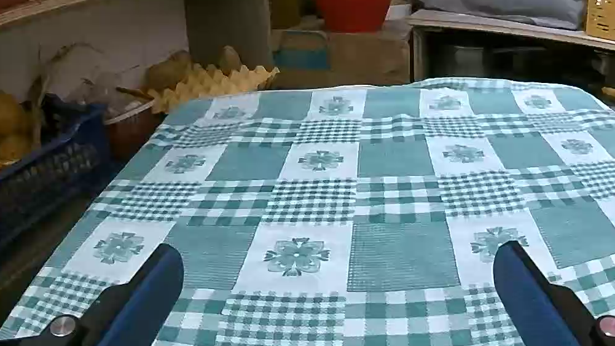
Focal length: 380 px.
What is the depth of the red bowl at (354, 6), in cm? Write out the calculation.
Real size ≈ 18.2 cm
Edges: (317, 6), (388, 6)
Apparent size = 388 - 317 = 71 px
Distance from the camera = focal length × real size / apparent size = 380 × 18.2 / 71 = 97.4 cm
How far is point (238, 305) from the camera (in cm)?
23.1
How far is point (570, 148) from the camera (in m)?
0.40
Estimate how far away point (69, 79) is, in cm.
63.1
